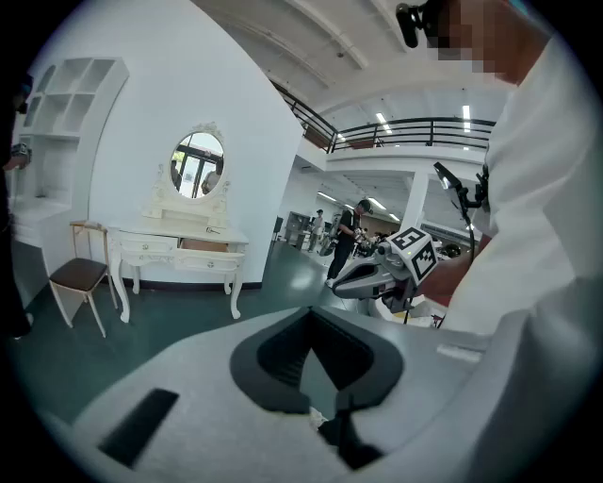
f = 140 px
Q1. Give the 3D distance separating the spot at (220, 230) and the spot at (399, 121).
A1. Roughly 4.28 m.

Q2. Give the 3D distance separating the spot at (393, 126) and the spot at (391, 278).
A2. Roughly 4.37 m.

Q3. Give the 3D distance separating the spot at (212, 208) and the spot at (215, 132).
A3. Roughly 0.77 m.

Q4. Looking at this photo, what's the depth of the spot at (393, 126)?
A4. Roughly 2.67 m.

Q5. Work out how much farther the spot at (399, 121) lies from the camera than the spot at (212, 208) does.
A5. Roughly 1.15 m.

